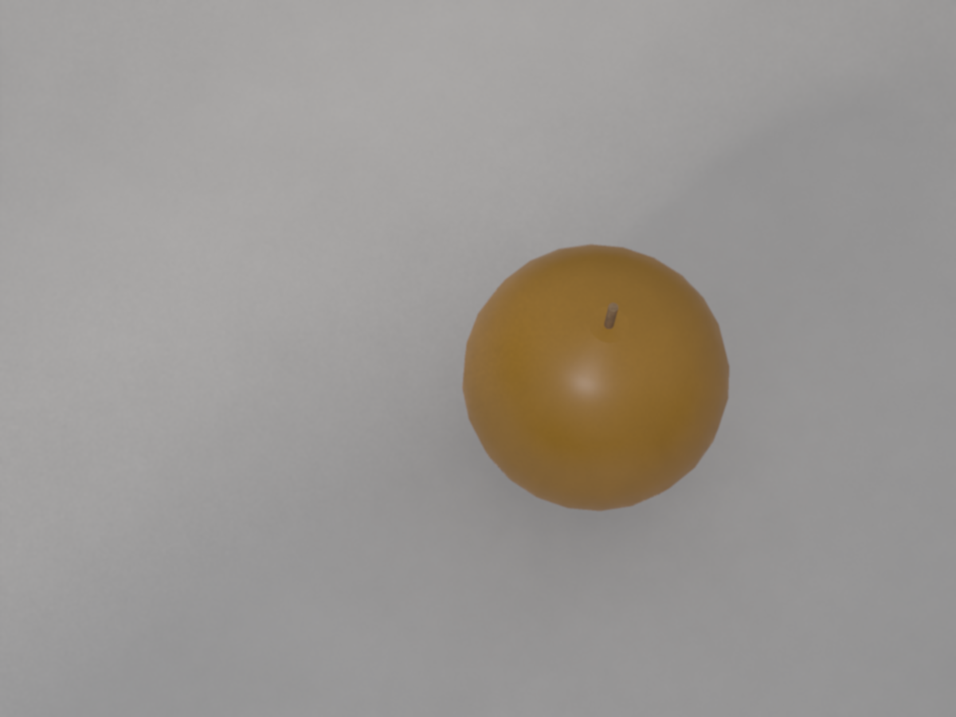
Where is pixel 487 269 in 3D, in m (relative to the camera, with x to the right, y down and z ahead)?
(0.003, -0.025, 0.680)

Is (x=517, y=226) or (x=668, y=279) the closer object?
(x=668, y=279)

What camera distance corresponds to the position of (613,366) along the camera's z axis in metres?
0.598

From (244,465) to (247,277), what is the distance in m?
0.058

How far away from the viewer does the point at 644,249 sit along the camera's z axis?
68.5 centimetres

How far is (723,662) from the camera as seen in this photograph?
63.5 cm

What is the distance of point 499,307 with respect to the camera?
0.616m

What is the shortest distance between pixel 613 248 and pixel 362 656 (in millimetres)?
127

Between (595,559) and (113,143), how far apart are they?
18.7cm

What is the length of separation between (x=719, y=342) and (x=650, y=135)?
103 millimetres

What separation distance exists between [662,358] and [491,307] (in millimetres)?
49

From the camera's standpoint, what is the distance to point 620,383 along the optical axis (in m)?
0.598

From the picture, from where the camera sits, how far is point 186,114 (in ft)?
2.280

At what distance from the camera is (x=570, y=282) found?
0.609 m

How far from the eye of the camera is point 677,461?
61.2 centimetres

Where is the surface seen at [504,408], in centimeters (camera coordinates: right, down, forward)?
(0.7, 1.3, 60.7)

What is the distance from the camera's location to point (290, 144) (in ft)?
2.273

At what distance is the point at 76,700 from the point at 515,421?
137 mm

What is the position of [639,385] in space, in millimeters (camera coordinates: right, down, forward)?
(41, 7, 599)

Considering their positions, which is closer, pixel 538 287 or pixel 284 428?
pixel 538 287

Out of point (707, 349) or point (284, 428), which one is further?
point (284, 428)
